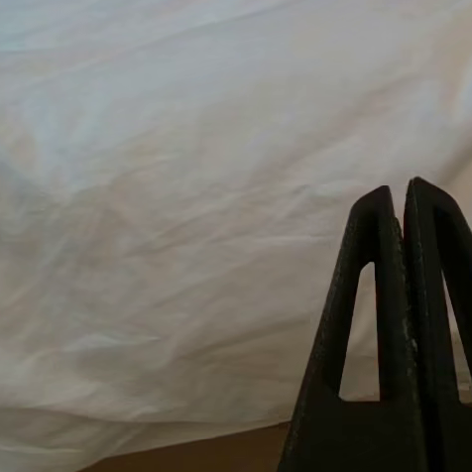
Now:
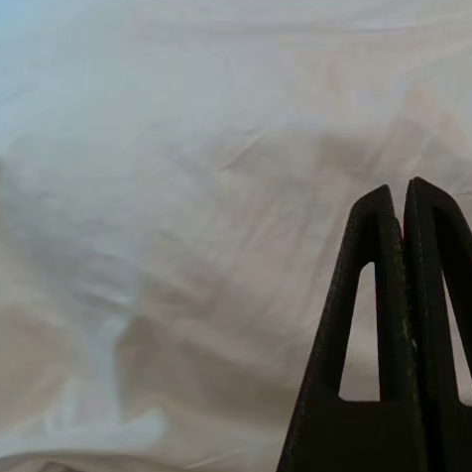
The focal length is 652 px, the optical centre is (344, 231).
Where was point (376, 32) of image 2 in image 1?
[4, 54]
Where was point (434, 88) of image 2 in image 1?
[20, 110]
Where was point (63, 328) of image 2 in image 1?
out of view
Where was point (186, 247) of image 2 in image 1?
out of view
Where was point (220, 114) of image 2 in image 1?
out of view
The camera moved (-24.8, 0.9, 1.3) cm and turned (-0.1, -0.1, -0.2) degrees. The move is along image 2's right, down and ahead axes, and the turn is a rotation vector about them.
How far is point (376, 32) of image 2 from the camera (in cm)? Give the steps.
In image 1: (4, 54)
Lens distortion: small
Without the rotation = (4, 54) rotated by (0.1, 0.1, 0.2) degrees = (6, 52)
Parallax in x = 6 − 376 = -370 px
Pixels from centre = 6 − 344 = -338 px
Depth = (focal length × move right − pixels from centre × move ahead) / parallax = (652 × (-24.8) − (-338) × 1.3) / (-370) = (-16169.6 − (-439.4)) / (-370) = -15730.2 / (-370) = 42.5 cm
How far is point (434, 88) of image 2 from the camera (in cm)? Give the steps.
In image 1: (20, 110)
Lens distortion: small
Without the rotation = (20, 110) rotated by (0.1, 0.1, 0.2) degrees = (22, 108)
Parallax in x = 22 − 434 = -412 px
Pixels from centre = 22 − 344 = -322 px
Depth = (focal length × move right − pixels from centre × move ahead) / parallax = (652 × (-24.8) − (-322) × 1.3) / (-412) = (-16169.6 − (-418.6)) / (-412) = -15751 / (-412) = 38.2 cm
